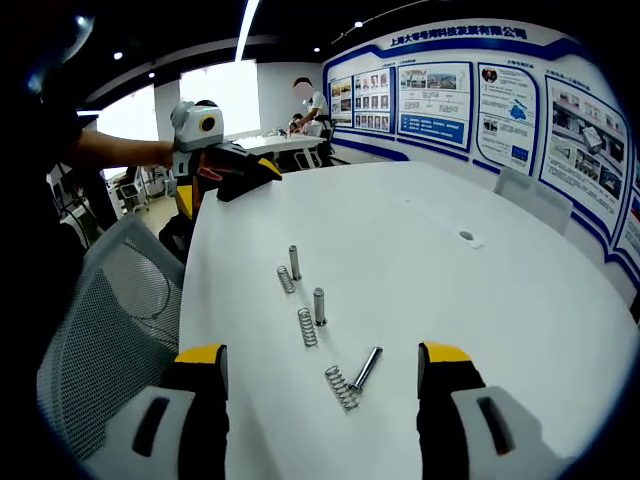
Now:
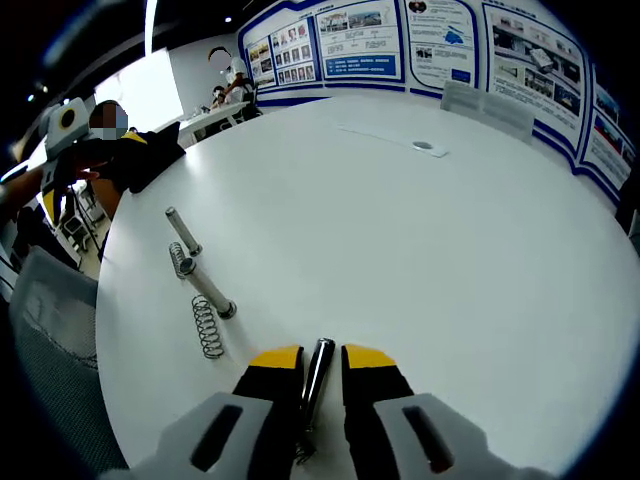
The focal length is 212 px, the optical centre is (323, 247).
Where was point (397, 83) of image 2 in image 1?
[462, 152]
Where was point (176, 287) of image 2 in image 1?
[280, 297]
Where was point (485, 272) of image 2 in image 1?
[476, 335]
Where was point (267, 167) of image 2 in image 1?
[351, 227]
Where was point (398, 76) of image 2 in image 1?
[464, 145]
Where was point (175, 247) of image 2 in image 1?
[281, 269]
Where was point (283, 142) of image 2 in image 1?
[363, 206]
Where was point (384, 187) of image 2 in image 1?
[430, 267]
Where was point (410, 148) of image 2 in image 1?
[456, 237]
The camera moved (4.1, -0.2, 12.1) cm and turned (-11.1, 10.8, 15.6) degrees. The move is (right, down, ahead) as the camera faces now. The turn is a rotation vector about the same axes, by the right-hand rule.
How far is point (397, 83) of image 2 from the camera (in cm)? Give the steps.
Match in image 1: (462, 152)
Lens distortion: too large to triangulate
Depth ~ 157.1 cm
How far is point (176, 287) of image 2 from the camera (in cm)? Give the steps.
Match in image 1: (280, 297)
Lens distortion: too large to triangulate
Depth ~ 16.7 cm
